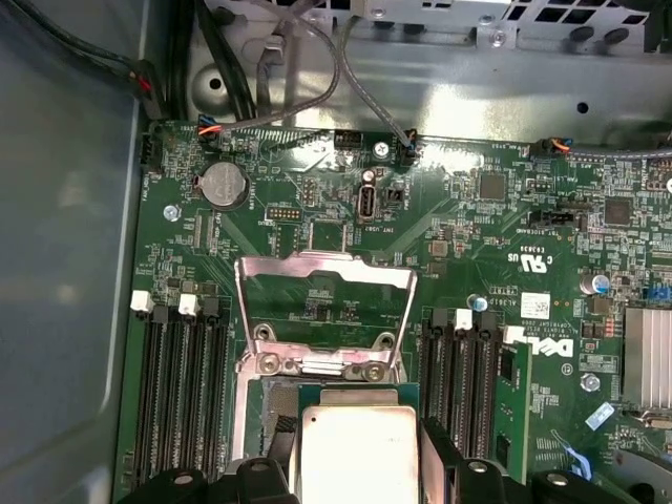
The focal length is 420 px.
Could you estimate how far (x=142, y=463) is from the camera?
0.18 m

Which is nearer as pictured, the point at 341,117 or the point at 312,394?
the point at 312,394

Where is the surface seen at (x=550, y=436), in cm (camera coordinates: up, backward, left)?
(-8.1, -18.4, -9.6)

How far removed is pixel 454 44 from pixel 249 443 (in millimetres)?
216

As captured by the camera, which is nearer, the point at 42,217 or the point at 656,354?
the point at 42,217

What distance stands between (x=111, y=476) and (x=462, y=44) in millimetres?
266

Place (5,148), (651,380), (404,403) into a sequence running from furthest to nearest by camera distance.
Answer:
(651,380) > (404,403) > (5,148)

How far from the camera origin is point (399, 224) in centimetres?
19.0

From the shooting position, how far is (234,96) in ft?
0.67

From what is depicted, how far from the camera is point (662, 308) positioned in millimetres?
184

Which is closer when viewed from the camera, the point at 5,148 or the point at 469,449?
the point at 5,148

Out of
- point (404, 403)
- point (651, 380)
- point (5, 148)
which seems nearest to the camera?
point (5, 148)

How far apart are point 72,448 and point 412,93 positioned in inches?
8.51

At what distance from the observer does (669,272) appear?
7.37 inches

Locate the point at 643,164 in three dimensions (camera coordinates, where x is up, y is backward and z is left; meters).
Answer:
(0.043, -0.190, -0.142)

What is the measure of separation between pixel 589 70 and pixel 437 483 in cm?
20.8

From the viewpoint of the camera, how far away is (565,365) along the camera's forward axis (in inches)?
7.32

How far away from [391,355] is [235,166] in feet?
0.36

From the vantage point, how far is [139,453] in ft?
0.61

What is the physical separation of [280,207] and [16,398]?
0.12 metres

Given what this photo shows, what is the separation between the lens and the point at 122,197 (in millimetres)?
183

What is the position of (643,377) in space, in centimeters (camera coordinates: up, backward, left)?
(-5.2, -17.5, -13.1)

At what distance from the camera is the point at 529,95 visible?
0.21 m
